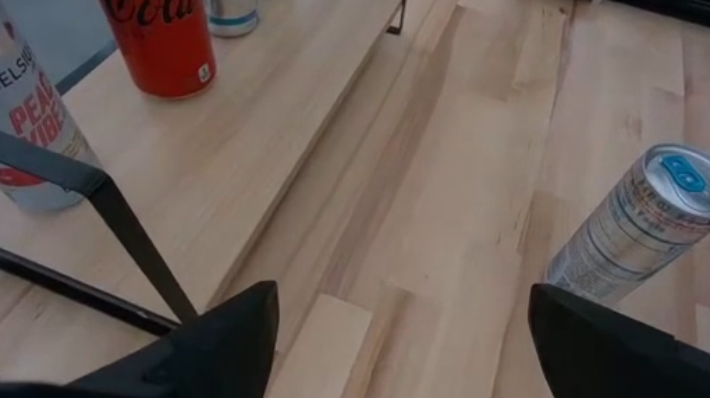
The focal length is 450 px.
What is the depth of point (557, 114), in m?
0.462
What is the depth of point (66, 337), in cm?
29.4
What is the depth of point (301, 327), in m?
0.315
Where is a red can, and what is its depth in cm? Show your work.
Position in the image: (151, 3)
Opposite edges: (117, 40), (205, 20)
Size in the image = √((205 - 117)² + (40 - 20)²) = 90 px
True size ≈ 6.2 cm
Distance from the camera = focal length × true size / size in the image = 450 × 6.2 / 90 = 31.0 cm
